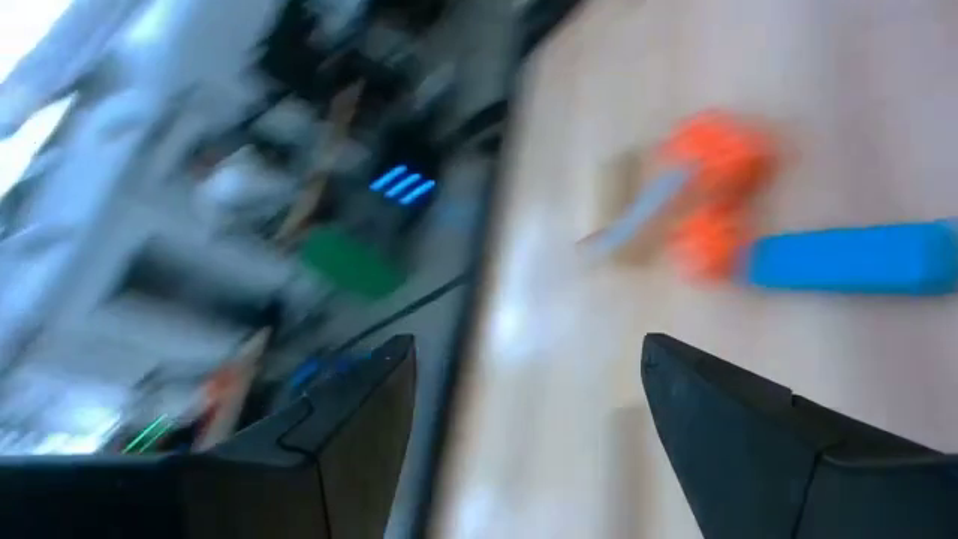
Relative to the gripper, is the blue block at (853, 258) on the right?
yes
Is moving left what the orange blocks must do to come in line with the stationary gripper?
yes
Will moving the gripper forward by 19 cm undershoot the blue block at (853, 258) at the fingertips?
no
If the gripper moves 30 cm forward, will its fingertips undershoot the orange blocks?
no
